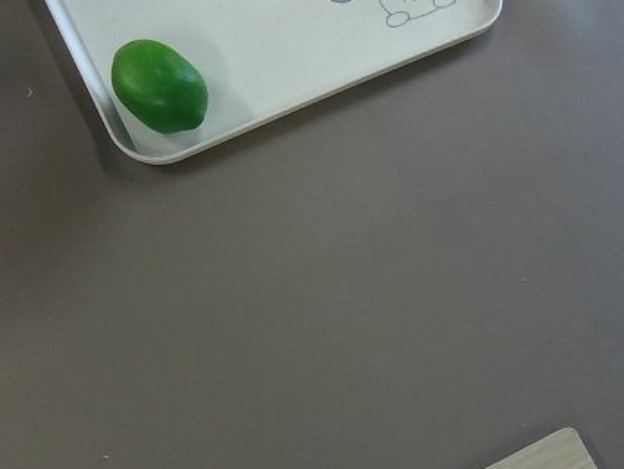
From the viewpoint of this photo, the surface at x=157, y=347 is 403 mm away.
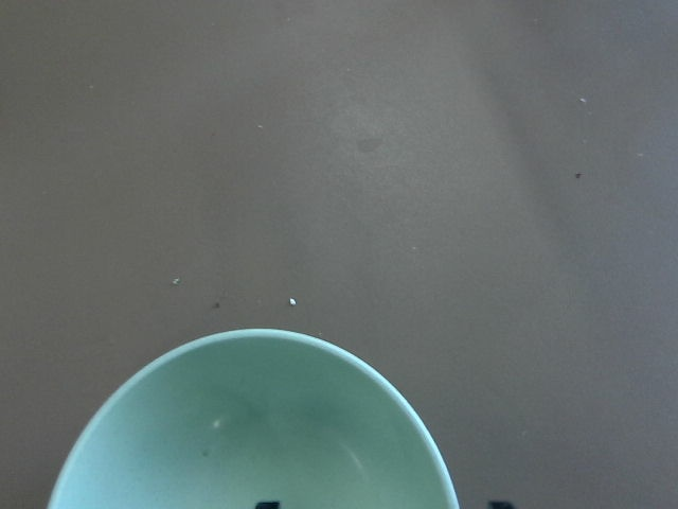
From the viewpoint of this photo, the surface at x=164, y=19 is 307 mm away.
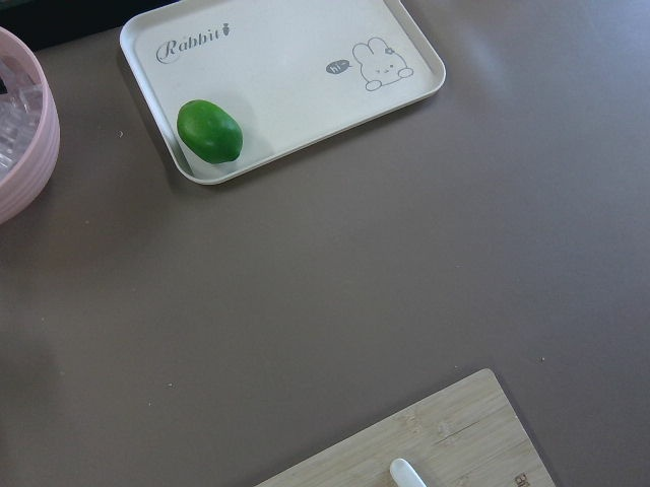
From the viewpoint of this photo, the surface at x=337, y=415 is 387 mm away.
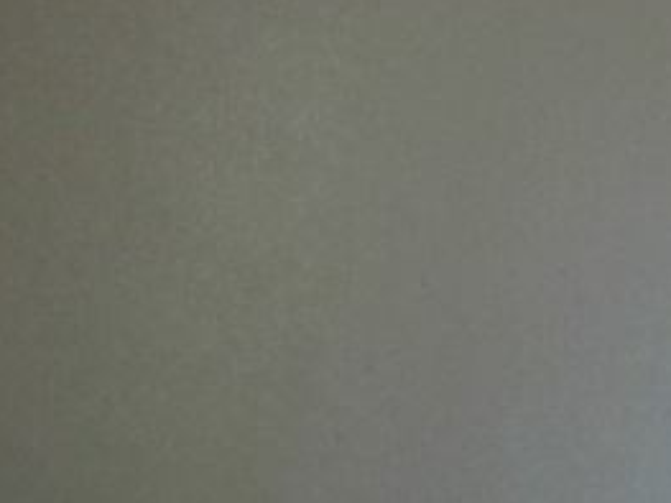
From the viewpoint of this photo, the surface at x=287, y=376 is 267 mm away.
